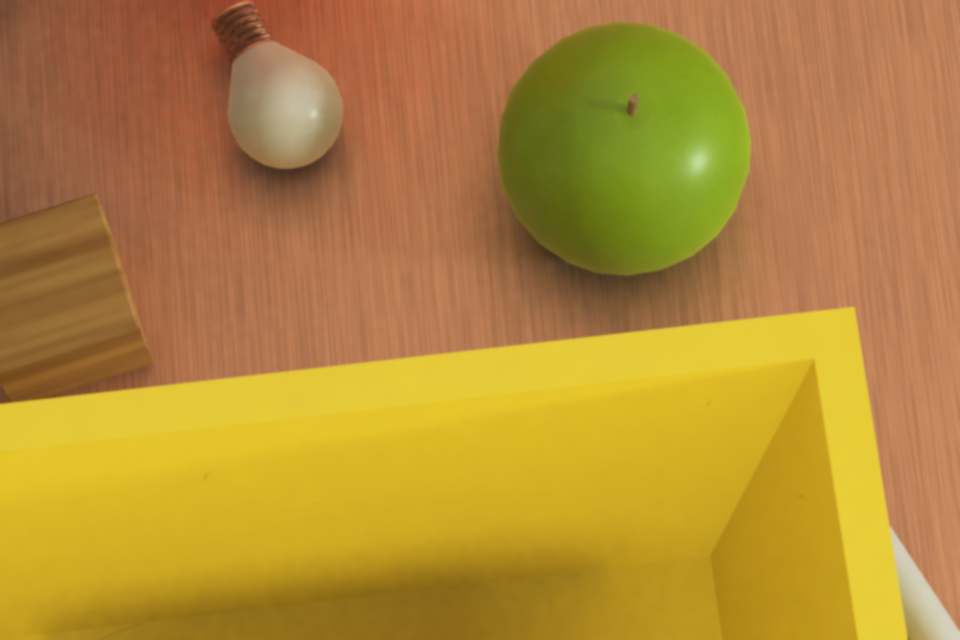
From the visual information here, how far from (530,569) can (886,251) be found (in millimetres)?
136

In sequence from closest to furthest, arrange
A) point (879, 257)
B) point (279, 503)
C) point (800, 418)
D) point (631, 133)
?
point (800, 418) < point (279, 503) < point (631, 133) < point (879, 257)

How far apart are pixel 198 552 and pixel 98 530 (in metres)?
0.044

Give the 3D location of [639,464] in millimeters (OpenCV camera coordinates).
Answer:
(35, 32, 646)

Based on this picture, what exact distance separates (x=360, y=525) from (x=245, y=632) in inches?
4.15

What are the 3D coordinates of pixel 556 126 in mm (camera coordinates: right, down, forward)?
(20, -50, 749)

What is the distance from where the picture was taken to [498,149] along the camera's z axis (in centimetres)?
77.0

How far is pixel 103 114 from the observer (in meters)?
0.808

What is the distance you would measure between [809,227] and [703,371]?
24.5 cm

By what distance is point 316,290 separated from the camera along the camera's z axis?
796 millimetres

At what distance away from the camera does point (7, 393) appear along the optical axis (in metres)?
0.769

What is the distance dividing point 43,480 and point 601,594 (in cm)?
22.5

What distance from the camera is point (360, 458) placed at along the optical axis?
604 mm

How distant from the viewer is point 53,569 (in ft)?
2.236

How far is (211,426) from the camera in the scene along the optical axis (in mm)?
561

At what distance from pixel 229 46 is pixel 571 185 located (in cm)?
11.0

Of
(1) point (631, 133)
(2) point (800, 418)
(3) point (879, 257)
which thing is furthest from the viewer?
(3) point (879, 257)

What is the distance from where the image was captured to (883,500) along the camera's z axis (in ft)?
1.835

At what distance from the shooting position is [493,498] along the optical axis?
0.663 metres

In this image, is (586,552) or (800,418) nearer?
(800,418)

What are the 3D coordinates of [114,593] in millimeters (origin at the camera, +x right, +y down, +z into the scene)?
(-91, 68, 722)

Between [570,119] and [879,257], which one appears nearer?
[570,119]

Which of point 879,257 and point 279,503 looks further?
point 879,257
